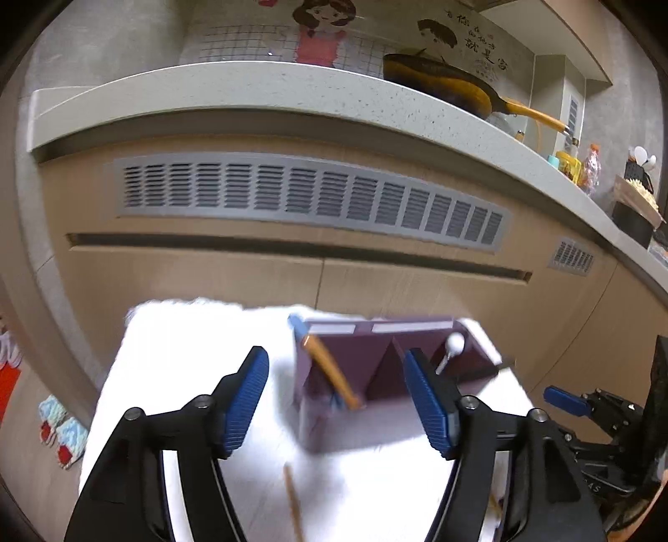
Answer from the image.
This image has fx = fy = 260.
- Hey, which is nearer the camera, the yellow pan at pixel (443, 86) or the white cloth at pixel (180, 375)?
- the white cloth
- Hey, which is nearer the camera, the point at (424, 209) or the counter at pixel (251, 90)?
- the counter at pixel (251, 90)
- Hey, which is nearer the camera, the grey vent grille at pixel (309, 196) or the white-tipped utensil at pixel (451, 348)?
- the white-tipped utensil
- Hey, which is nearer the camera, the purple divided utensil box at pixel (388, 375) or the point at (461, 92)?
- the purple divided utensil box at pixel (388, 375)
